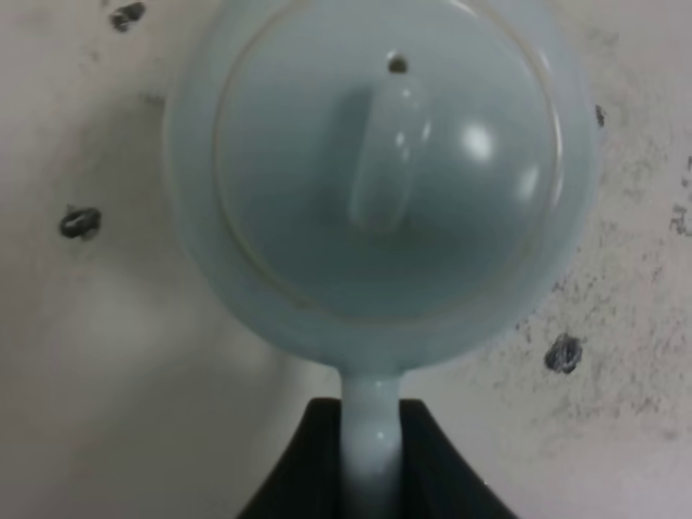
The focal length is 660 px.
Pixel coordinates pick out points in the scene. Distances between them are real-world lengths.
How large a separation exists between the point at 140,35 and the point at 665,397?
0.194 meters

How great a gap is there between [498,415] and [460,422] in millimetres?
11

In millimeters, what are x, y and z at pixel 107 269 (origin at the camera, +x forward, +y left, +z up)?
(196, 71, -4)

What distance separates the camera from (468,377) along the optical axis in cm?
19.3

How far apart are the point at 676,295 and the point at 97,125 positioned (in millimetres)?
183

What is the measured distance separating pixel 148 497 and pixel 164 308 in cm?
5.3

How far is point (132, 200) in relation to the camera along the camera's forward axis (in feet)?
0.654

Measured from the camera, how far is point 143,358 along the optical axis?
0.192 m

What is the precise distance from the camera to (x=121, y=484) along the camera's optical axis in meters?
0.188

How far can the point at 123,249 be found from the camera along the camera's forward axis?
19.7 cm

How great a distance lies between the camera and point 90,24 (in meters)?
0.210

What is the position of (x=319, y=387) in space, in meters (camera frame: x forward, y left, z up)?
(0.189, 0.008, -0.038)

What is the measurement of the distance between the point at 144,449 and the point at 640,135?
178mm

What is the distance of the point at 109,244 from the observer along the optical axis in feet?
0.646

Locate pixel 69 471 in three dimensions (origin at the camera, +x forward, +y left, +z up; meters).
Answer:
(0.188, 0.078, -0.061)

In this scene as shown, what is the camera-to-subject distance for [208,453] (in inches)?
7.43

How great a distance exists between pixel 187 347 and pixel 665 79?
171 millimetres

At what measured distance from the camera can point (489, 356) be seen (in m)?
0.195
